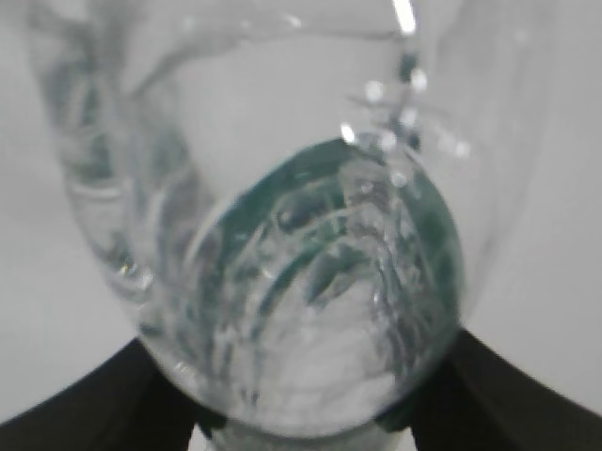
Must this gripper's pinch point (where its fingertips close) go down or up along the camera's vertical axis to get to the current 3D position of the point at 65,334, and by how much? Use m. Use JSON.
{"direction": "down", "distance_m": 0.053}

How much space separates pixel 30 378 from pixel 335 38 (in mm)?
278

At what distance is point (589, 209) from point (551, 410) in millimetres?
282

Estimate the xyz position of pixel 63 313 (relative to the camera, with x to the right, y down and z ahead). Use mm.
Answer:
(-146, 64, 284)

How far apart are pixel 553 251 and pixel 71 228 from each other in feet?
0.995

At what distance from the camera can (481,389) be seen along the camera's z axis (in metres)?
0.074

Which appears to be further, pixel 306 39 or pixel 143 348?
pixel 306 39

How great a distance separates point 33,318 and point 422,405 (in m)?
0.249

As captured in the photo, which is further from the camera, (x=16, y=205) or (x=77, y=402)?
(x=16, y=205)

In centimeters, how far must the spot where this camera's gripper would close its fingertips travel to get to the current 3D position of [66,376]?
25.2

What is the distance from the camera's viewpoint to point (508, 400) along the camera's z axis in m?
0.071

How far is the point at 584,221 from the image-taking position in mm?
305

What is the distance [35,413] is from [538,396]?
0.248ft

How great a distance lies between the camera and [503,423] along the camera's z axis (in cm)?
6.5

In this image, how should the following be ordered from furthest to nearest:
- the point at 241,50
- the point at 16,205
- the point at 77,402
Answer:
the point at 241,50
the point at 16,205
the point at 77,402

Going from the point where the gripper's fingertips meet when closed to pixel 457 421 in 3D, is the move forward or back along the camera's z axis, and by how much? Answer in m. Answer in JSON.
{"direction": "back", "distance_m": 0.043}

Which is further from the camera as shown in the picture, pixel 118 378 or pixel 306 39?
pixel 306 39

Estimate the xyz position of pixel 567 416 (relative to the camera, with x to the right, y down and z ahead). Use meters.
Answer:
(0.038, 0.030, 0.066)

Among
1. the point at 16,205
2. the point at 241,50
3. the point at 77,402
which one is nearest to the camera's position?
the point at 77,402

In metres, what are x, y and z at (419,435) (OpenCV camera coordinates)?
(0.025, 0.048, 0.099)

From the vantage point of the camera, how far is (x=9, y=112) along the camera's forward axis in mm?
218

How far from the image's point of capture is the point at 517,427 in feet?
0.207

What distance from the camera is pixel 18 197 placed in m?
0.236

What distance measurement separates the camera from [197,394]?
0.344 ft

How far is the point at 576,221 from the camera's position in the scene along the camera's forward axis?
30.6 centimetres

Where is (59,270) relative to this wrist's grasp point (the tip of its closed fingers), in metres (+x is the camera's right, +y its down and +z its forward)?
(-0.140, 0.010, 0.150)

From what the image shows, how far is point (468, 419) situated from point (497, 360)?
0.016 m
